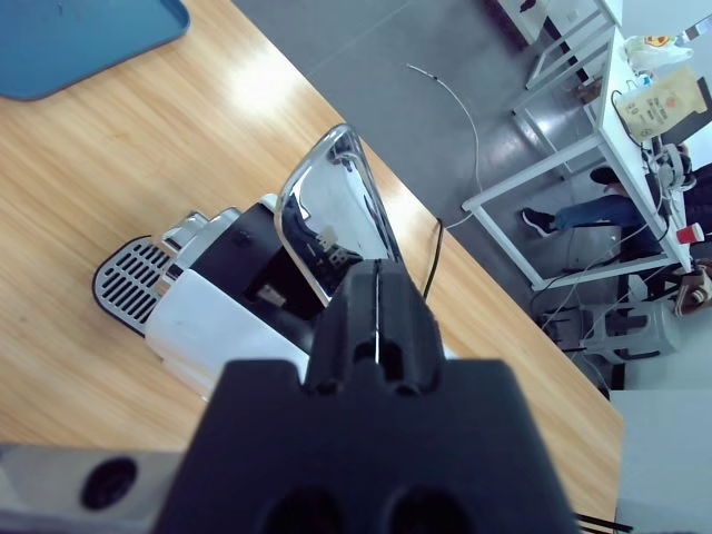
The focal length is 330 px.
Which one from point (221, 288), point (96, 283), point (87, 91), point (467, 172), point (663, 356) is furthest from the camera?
point (663, 356)

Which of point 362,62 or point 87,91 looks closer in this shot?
point 87,91

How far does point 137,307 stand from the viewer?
0.286 metres

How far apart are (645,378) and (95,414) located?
289.5 centimetres

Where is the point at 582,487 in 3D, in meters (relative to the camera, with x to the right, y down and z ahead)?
(0.404, 0.382, 0.606)

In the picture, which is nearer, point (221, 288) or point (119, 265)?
point (221, 288)

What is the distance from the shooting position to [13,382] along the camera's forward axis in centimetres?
24.6

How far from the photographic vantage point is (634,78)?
1.788m

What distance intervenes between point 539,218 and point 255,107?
2.224 metres

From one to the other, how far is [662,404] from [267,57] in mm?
2561

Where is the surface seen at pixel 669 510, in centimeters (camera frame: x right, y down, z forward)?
(148.8, 111.3, 153.8)

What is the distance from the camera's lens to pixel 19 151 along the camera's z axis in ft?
0.919

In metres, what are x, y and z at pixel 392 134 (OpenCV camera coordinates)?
(0.137, -0.762, 1.688)

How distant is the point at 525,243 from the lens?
2186 mm

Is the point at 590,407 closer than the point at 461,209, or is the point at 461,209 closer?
the point at 590,407

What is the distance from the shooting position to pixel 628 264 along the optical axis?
5.390ft

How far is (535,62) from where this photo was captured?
3032 mm

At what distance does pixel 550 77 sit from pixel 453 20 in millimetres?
1079

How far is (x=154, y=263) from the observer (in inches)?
11.77

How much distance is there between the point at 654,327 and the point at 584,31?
291.4 centimetres

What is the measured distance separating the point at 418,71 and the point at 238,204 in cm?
201.8

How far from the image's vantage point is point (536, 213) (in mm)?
2221

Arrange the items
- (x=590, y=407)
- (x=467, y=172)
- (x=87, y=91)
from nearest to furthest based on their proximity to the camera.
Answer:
(x=87, y=91)
(x=590, y=407)
(x=467, y=172)
